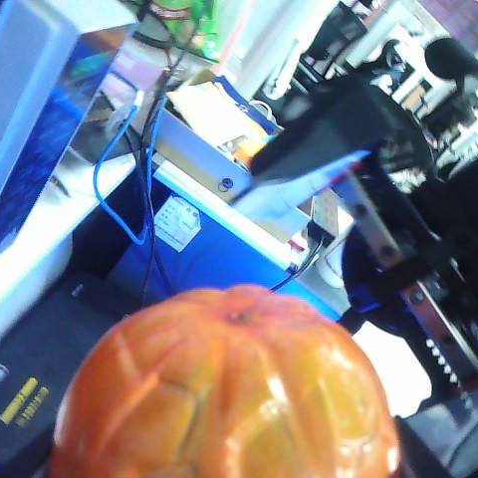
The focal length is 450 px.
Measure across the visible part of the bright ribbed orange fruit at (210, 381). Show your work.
True size ≈ 6.0 cm
Opposite edges: (73, 381), (379, 381)
Size in the image = 379 - 73 = 306 px
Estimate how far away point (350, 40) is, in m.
3.79
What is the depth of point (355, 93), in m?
0.17
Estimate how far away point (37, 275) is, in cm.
69.1
